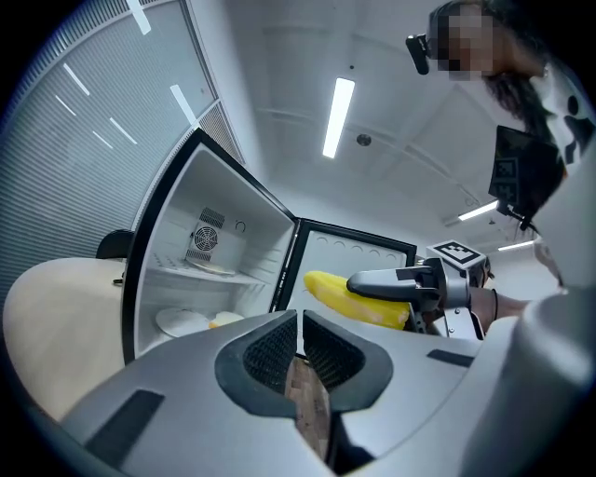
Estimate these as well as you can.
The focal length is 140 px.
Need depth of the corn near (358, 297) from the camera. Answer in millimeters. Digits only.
151
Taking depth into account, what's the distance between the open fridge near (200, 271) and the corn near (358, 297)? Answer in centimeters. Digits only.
34.6
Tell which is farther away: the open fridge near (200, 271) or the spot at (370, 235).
spot at (370, 235)
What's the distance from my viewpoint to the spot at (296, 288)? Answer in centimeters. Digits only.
42.9
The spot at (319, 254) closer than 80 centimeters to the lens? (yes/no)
yes
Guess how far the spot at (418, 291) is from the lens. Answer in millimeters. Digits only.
119
